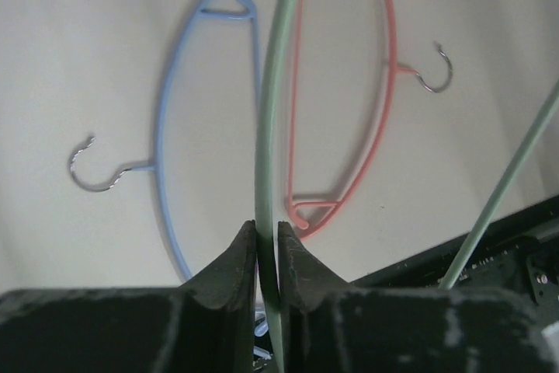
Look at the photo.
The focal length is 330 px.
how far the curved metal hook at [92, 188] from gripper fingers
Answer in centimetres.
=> I'd put it at 25.6 centimetres.
